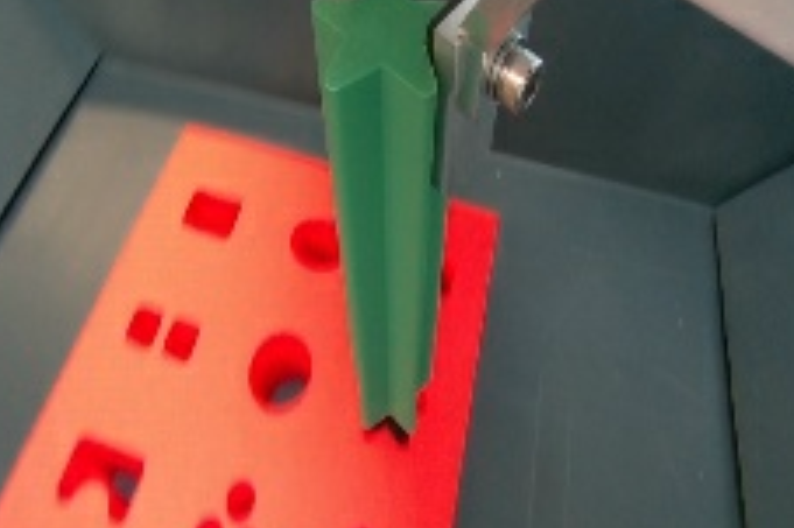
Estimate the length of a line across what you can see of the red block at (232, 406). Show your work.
Real size ≈ 22.8 cm
Endpoints: (71, 358), (460, 475)
Size in the image = √((460 − 71)² + (475 − 358)²) = 406 px
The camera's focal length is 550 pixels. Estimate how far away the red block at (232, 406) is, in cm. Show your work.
Depth = focal length × real size ÷ size in the image = 550 × 22.8 ÷ 406 = 30.9 cm
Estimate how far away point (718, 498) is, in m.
0.33
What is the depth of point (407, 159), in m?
0.13
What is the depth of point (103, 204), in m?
0.42
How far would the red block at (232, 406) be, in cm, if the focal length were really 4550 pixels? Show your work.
Depth = focal length × real size ÷ size in the image = 4550 × 22.8 ÷ 406 = 255.5 cm
